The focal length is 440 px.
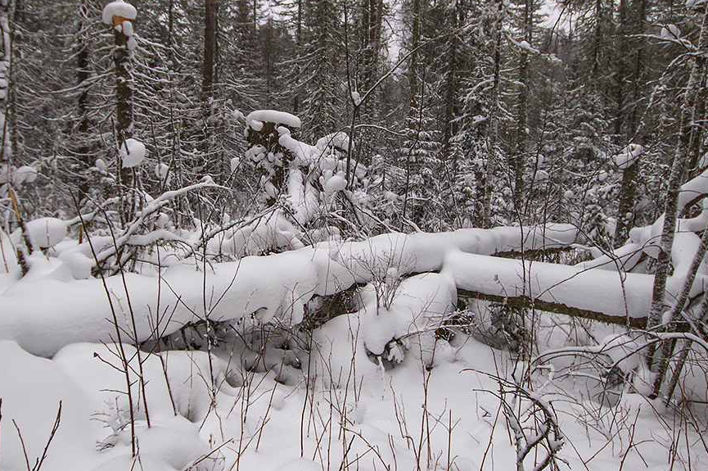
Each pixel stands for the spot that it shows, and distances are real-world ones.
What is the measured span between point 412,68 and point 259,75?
14.7 metres

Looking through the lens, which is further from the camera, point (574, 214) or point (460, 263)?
point (574, 214)

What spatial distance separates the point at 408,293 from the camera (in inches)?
161

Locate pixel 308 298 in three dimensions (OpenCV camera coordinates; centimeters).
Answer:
(-40, 49, 366)

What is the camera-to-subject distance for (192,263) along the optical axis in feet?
12.2

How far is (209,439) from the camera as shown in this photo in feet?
7.64

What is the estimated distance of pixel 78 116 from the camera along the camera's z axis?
863cm

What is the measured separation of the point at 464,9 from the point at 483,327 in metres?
10.5

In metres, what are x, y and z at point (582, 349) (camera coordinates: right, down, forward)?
(1.18, 0.58, 2.59)

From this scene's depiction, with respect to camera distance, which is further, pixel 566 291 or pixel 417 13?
pixel 417 13

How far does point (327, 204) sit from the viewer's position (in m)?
5.19

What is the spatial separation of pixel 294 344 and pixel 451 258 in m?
1.83

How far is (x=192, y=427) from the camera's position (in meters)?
2.47

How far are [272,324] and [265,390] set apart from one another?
0.48 meters

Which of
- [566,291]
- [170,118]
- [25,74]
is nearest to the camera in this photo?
[566,291]

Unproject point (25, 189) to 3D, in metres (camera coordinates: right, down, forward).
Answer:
(-6.01, -0.84, 7.35)

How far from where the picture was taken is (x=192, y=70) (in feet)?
44.2

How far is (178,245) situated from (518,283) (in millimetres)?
3063

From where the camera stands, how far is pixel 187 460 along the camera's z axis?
2.11 metres

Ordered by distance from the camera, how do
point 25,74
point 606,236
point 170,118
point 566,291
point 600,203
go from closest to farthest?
point 566,291 → point 170,118 → point 606,236 → point 25,74 → point 600,203

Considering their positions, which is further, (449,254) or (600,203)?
(600,203)

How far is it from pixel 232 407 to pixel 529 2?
18.1 metres

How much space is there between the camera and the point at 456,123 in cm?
1315
